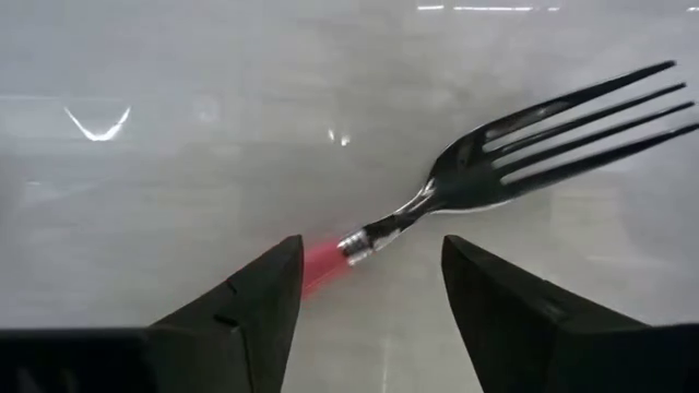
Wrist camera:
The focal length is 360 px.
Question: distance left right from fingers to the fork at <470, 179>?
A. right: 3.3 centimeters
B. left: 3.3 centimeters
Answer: A. right: 3.3 centimeters

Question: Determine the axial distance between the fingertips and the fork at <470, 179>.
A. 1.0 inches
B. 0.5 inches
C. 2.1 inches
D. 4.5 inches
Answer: A. 1.0 inches

